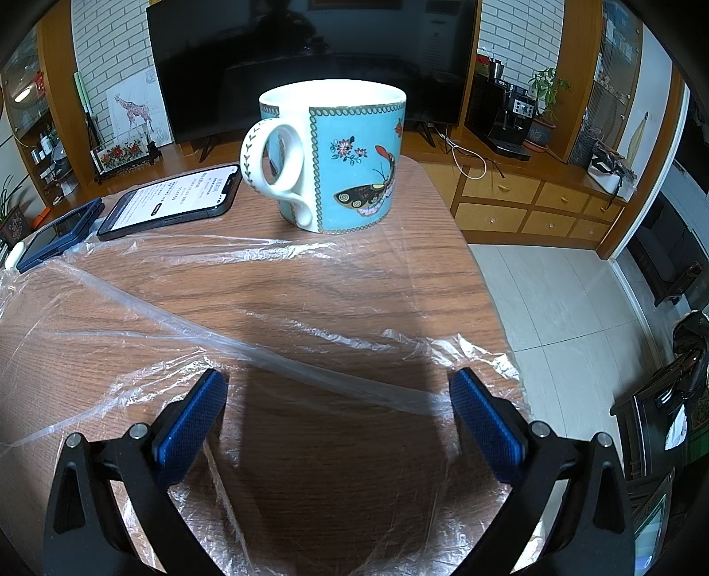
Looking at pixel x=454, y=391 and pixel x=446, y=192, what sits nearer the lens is pixel x=454, y=391.
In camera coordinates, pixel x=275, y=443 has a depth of 0.098 meters.
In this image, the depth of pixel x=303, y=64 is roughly 0.717 meters.
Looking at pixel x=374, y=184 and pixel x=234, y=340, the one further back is pixel x=374, y=184.
